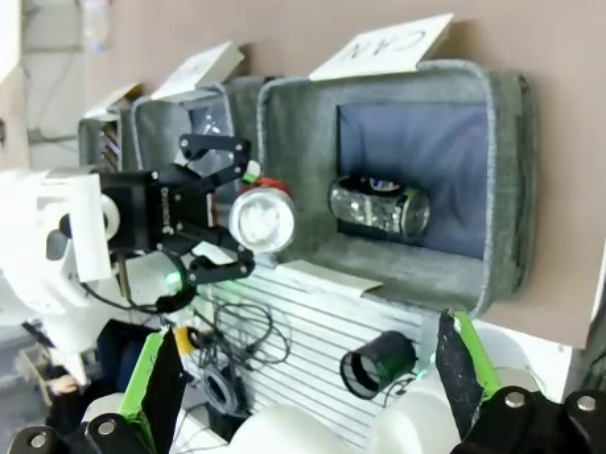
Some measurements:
**Question:** What would you say the width of the silver can @ (379, 205) is?
**Answer:** 55 millimeters

**Question:** Which is further off, the silver can @ (379, 205) or the red can @ (260, 219)?
**Answer:** the silver can

**Question:** Estimate depth: the CAN basket.
**Answer:** 367 millimeters

